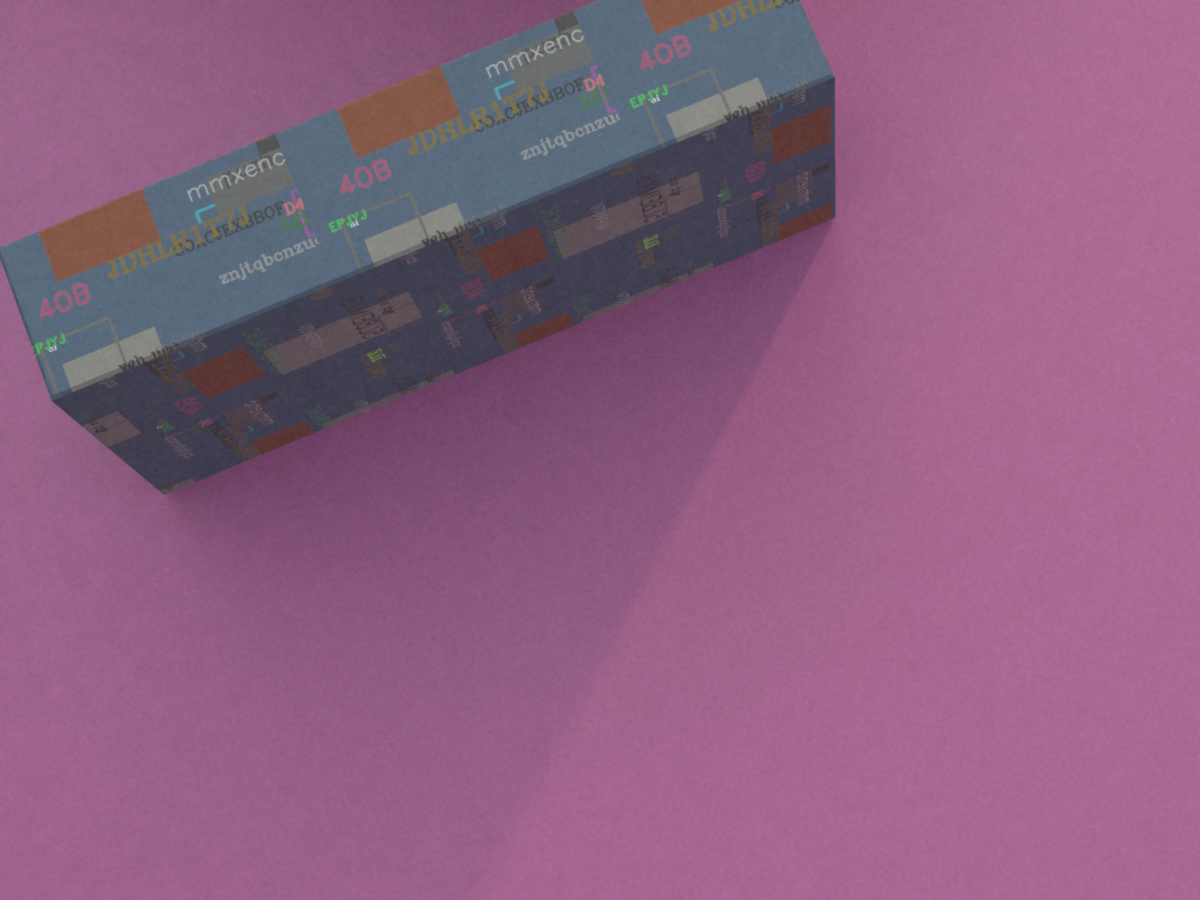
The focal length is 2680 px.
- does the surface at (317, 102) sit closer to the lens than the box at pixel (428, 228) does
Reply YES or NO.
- NO
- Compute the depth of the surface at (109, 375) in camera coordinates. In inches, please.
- Approx. 22.1 in
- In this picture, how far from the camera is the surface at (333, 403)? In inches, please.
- Approx. 25.2 in
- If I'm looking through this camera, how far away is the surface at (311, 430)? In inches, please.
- Approx. 25.7 in
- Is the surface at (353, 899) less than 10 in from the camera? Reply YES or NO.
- NO
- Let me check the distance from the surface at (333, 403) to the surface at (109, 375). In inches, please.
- Approx. 3.4 in
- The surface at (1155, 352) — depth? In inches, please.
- Approx. 25.3 in
